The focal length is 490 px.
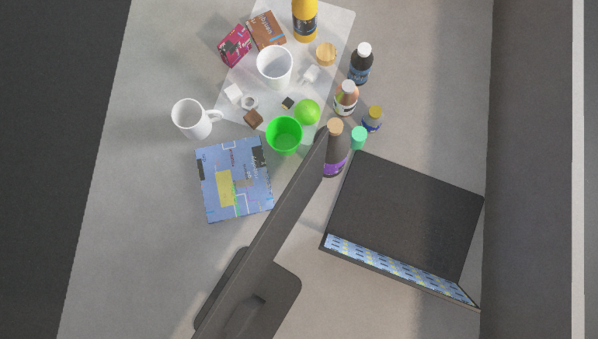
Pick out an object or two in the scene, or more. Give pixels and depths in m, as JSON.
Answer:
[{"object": "box", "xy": [234, 46], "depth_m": 1.150}, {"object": "charger", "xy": [311, 75], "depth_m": 1.188}, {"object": "bottle", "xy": [345, 99], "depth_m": 1.085}]

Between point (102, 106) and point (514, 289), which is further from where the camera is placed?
point (102, 106)

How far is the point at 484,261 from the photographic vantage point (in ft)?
3.930

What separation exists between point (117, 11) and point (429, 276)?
165.6 cm

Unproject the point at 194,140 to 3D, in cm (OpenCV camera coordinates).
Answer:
(-25.3, -7.1, 118.5)

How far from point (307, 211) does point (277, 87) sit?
0.309 meters

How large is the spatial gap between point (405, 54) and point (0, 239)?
1.594 m

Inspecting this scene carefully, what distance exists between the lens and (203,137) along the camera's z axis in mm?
1175

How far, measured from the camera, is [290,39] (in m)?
1.239

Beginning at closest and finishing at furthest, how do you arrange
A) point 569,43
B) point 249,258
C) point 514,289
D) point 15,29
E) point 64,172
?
point 249,258, point 569,43, point 514,289, point 64,172, point 15,29

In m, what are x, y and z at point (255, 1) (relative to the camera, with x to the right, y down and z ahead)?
(-0.112, -0.437, 1.263)

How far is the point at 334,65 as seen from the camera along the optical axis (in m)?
1.221

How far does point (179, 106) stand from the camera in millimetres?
1121

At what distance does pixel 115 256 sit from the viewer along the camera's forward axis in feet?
3.721

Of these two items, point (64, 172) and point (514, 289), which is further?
point (64, 172)

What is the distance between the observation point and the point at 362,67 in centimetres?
110.0

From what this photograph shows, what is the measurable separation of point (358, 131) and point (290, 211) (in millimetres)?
368

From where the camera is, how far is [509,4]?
122.3 cm
